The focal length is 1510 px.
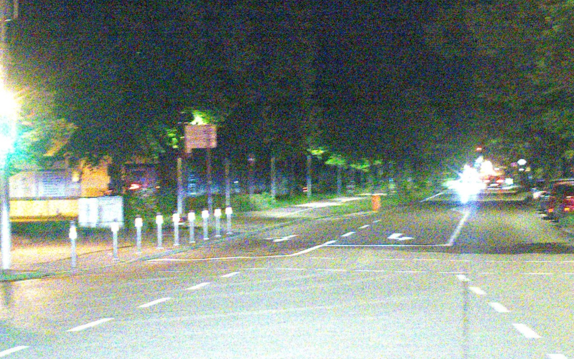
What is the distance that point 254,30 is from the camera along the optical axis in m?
58.6

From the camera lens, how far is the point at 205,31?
171ft

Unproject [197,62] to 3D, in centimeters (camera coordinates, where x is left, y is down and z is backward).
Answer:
(334, -431, -5605)

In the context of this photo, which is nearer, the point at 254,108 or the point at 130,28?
the point at 130,28

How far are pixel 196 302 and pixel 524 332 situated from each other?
514cm

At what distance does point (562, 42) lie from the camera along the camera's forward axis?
1353 inches

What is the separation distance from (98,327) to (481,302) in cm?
602

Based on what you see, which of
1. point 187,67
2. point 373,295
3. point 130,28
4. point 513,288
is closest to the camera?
point 373,295

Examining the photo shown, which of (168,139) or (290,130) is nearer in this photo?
(168,139)

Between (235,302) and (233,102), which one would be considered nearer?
(235,302)

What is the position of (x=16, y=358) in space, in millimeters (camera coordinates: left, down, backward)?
(2377, 1566, -13255)

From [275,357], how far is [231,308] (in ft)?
17.2

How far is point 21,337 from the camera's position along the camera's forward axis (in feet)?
50.8

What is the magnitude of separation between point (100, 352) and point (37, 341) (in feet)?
4.29

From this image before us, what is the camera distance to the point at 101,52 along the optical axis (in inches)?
2069

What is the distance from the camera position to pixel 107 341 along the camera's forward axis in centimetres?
1472

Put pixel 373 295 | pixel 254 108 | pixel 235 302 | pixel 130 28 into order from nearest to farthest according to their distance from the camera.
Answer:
pixel 235 302
pixel 373 295
pixel 130 28
pixel 254 108

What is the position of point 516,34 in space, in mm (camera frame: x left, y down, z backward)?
(-5737, -3622, -37787)

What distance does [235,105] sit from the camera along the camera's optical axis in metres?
53.8

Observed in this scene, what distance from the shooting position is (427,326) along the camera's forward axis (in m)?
16.6

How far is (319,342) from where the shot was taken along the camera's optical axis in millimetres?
14803

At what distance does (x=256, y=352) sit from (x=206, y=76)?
134 feet

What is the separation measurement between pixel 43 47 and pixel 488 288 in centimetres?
3381
